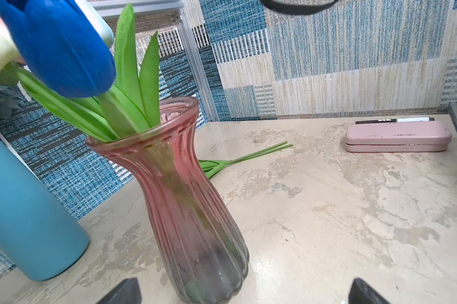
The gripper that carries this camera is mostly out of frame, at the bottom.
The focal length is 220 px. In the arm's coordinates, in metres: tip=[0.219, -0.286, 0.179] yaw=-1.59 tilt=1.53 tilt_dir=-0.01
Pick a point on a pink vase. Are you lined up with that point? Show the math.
Pink vase: at (179, 198)
Where the gripper would land if lowered vertically: below the image
Gap right in the image ~ -0.062 m
Gap up in the image ~ 0.107 m
Image right, in the arm's axes = (cos(yaw), sin(yaw)) = (cos(-1.59), sin(-1.59)) = (-0.019, -1.000)
Image up, in the arm's axes = (-sin(yaw), cos(yaw)) = (1.000, -0.019)
Move = gap right * image right + gap up * image up = -0.062 * (-0.019, -1.000) + 0.107 * (1.000, -0.019) = (0.108, 0.060) m
Goal = tip + move = (0.219, -0.286) + (0.108, 0.060) = (0.327, -0.226) m
Length of the move = sqrt(0.108**2 + 0.060**2) = 0.124 m
Lined up (within 0.02 m)? 0.124 >= 0.02, so no
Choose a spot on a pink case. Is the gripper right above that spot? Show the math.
Pink case: at (396, 137)
Where the gripper would land if lowered vertically: below the image
Gap right in the image ~ 0.272 m
Gap up in the image ~ 0.321 m
Image right, in the arm's axes = (cos(yaw), sin(yaw)) = (cos(-1.59), sin(-1.59)) = (-0.019, -1.000)
Image up, in the arm's axes = (-sin(yaw), cos(yaw)) = (1.000, -0.019)
Move = gap right * image right + gap up * image up = 0.272 * (-0.019, -1.000) + 0.321 * (1.000, -0.019) = (0.316, -0.278) m
Goal = tip + move = (0.219, -0.286) + (0.316, -0.278) = (0.535, -0.564) m
Length of the move = sqrt(0.316**2 + (-0.278)**2) = 0.421 m
Lined up (within 0.02 m)? 0.421 >= 0.02, so no
